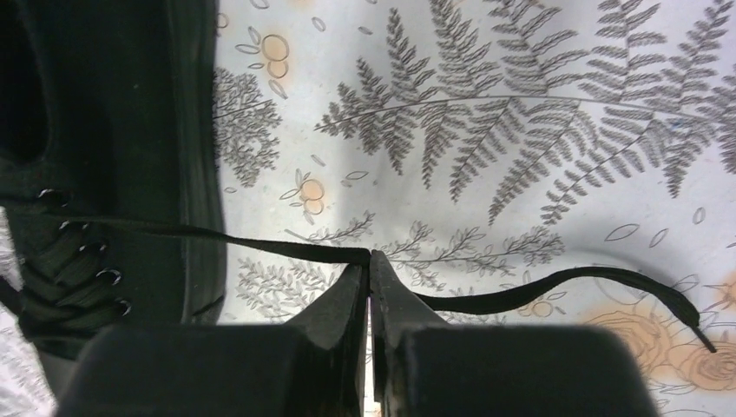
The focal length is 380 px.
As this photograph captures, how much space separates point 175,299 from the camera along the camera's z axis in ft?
0.56

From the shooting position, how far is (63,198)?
13.1 centimetres

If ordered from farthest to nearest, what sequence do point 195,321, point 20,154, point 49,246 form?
point 195,321
point 49,246
point 20,154

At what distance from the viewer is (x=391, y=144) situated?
154mm

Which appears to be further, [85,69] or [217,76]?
[217,76]

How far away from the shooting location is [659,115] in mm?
132

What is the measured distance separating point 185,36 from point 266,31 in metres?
0.03

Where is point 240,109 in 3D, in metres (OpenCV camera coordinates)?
(-0.056, -0.044, 0.162)

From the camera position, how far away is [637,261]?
152mm

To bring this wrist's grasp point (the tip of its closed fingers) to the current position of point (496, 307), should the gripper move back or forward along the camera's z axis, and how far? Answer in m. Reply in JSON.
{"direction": "forward", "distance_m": 0.021}

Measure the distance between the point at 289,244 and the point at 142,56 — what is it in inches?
3.74

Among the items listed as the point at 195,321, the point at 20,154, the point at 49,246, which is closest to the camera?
the point at 20,154

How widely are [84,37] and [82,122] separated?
27 millimetres

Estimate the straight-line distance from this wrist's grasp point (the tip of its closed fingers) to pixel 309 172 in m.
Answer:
0.05

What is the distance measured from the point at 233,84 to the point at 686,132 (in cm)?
17.5

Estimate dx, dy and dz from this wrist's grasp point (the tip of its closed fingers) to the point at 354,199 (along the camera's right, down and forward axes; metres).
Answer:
(-0.007, -0.024, 0.017)

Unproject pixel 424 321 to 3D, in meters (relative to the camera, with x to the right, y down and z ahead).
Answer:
(0.011, 0.023, 0.079)

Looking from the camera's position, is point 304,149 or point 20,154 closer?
point 20,154

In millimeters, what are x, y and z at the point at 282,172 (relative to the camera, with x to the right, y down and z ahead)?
(-40, -18, 168)

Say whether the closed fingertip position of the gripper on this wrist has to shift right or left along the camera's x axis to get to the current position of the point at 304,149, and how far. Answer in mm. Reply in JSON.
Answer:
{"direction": "left", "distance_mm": 28}

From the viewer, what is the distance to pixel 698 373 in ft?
0.54

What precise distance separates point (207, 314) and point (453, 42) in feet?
0.56

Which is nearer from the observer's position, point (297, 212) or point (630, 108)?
point (630, 108)

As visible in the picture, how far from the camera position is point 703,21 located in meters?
0.12

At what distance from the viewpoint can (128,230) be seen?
14.9 cm

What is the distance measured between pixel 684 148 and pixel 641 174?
0.051 feet

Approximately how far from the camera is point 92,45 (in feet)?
0.40
